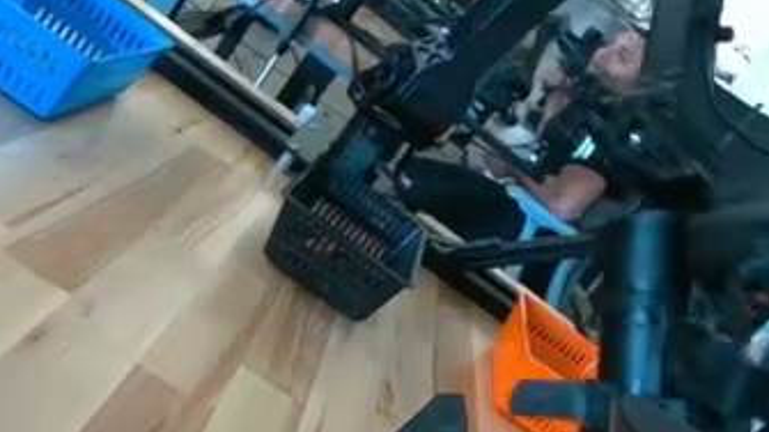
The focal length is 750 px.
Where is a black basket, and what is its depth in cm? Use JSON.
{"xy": [345, 242], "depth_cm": 52.6}
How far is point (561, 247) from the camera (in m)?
0.719
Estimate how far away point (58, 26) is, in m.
0.579
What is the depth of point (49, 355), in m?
0.330
